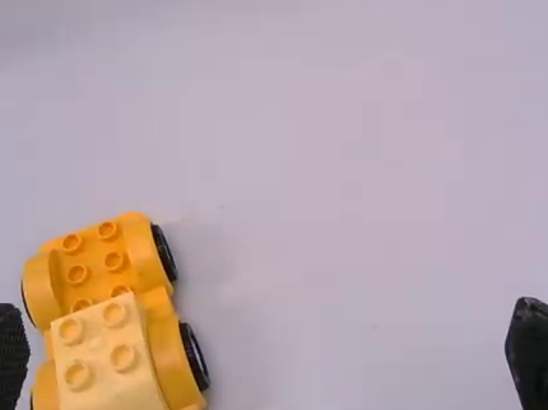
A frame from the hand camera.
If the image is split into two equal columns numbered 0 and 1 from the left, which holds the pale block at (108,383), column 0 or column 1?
Column 0
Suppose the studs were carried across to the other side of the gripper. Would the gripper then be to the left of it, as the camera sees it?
Yes
